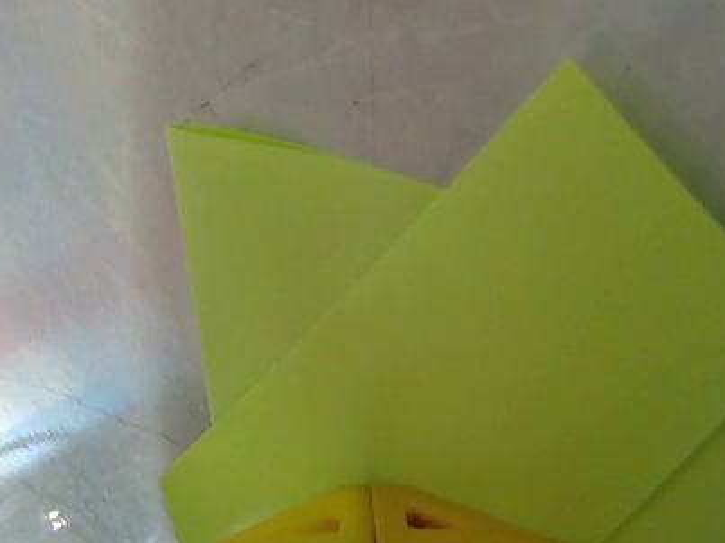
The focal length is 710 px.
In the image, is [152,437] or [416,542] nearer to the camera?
[416,542]

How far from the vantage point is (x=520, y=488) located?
7.4 centimetres

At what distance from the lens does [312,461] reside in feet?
0.31

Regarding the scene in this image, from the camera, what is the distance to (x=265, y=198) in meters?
0.08

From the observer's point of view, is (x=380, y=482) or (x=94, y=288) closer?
(x=380, y=482)

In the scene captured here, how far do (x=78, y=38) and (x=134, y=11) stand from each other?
0.050 ft

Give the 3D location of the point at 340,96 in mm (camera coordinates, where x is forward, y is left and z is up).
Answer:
(71, 2, 18)

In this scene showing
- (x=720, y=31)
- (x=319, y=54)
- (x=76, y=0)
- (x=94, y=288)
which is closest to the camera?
(x=720, y=31)

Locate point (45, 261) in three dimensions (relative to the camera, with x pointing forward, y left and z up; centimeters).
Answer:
(13.4, 6.0, 0.2)

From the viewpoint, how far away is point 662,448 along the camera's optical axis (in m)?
0.06

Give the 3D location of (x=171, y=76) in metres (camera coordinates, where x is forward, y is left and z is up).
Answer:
(0.087, 0.024, 0.024)

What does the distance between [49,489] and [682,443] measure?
178mm

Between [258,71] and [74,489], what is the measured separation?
0.14 m

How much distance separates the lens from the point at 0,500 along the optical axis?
234 millimetres

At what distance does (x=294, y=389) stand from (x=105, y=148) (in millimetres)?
46

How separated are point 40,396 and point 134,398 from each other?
4.8 centimetres

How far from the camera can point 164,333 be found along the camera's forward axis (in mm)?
114

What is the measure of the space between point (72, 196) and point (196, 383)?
0.04m

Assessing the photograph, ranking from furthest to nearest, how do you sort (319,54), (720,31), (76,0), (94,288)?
1. (94,288)
2. (76,0)
3. (319,54)
4. (720,31)

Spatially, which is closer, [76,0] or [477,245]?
[477,245]

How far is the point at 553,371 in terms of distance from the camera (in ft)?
0.22

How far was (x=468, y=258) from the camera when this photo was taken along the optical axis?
2.67 inches

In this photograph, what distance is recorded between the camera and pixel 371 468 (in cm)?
8.8
